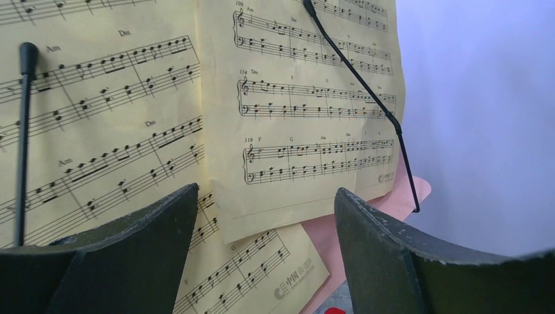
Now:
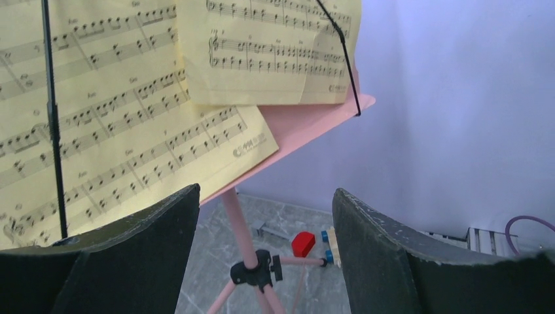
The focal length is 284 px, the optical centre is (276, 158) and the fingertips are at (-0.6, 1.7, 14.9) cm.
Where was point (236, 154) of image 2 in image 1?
[278, 294]
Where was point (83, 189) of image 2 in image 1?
out of view
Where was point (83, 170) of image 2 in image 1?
out of view
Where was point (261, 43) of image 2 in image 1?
[304, 144]
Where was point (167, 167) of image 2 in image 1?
out of view
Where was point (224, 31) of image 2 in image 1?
[260, 138]
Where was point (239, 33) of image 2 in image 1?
[279, 136]
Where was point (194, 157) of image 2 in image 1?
[225, 310]
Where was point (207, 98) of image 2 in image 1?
[241, 226]
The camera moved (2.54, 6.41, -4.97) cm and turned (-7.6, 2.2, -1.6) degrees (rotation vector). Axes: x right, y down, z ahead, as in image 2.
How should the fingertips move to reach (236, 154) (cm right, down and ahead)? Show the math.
In image 1: (278, 294)
Lens distortion: small
With the camera's turn undone = (278, 294) rotated by (7.6, -2.2, 1.6) degrees = (264, 250)
Shift in y = 250 - 154 = 96 px
Pixels from centre = 250 - 158 = 92 px
Depth = (focal length × move down - pixels from centre × move ahead) / shift = (284 × 6.41 - 92 × (-4.97)) / 96 = (1820.44 - (-457.24)) / 96 = 2277.68 / 96 = 23.7 cm
Right of the camera = (x - centre x) × depth / focal length = (236 - 276) × 23.7 / 284 = -3.3 cm
Down from the camera = (y - centre y) × depth / focal length = (154 - 158) × 23.7 / 284 = -0.3 cm
From the fingertips = (right, down, depth) - fingertips = (-3.3, -0.3, 23.7) - (-0.6, 1.7, 14.9) = (-2.7, -2.0, 8.8) cm
Is that point where the fingertips would close? no
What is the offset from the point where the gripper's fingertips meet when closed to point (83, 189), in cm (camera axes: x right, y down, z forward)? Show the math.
In image 1: out of view, so can't triangulate
Estimated depth ≈ 17.7 cm
Right of the camera ≈ -12.2 cm
Down from the camera ≈ 1.9 cm
From the fingertips = (right, down, depth) - fingertips = (-12.2, 1.9, 17.7) - (-0.6, 1.7, 14.9) = (-11.6, 0.2, 2.8) cm
Is that point where the fingertips would close? no
